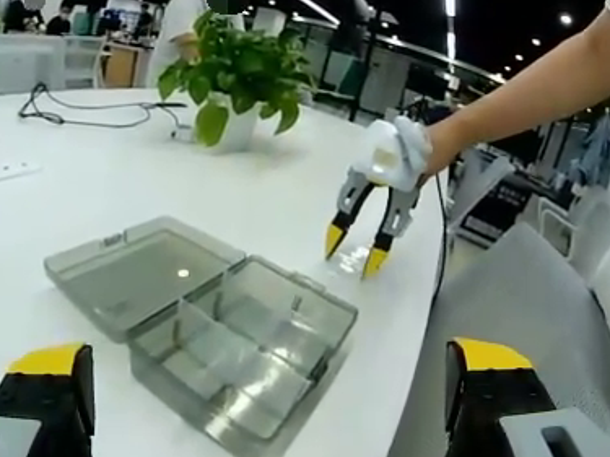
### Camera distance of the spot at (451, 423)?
Approximately 3.3 inches

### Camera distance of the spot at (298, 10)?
Approximately 193.3 inches

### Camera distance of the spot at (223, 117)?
Approximately 25.8 inches

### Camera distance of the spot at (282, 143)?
Approximately 37.3 inches

